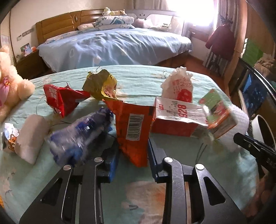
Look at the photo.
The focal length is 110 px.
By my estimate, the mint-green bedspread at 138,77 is 9.9 inches from the camera.
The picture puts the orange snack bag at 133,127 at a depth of 4.0 inches.
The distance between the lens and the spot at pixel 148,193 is 3.8 inches.
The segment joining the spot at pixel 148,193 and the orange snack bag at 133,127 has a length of 3.2 inches.
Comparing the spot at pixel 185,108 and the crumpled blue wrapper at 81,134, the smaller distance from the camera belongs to the crumpled blue wrapper at 81,134.
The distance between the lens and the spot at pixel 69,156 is 3.4 inches.
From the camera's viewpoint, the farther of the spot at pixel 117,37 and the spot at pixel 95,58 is the spot at pixel 117,37.
